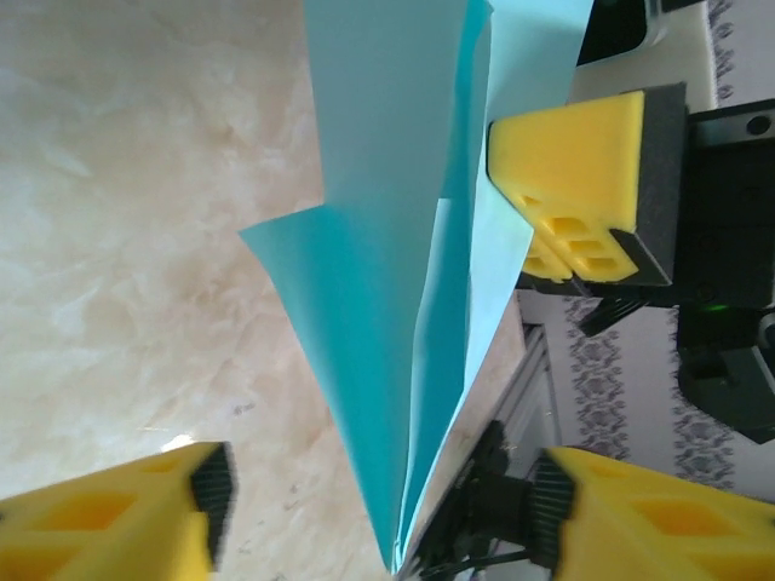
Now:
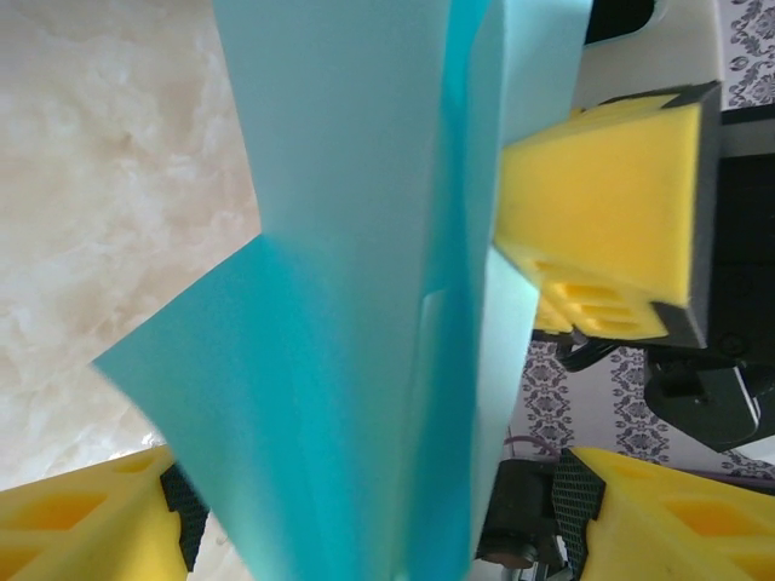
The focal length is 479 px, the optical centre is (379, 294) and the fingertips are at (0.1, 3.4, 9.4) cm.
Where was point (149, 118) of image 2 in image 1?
[248, 113]
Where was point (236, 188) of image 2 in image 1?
[316, 181]
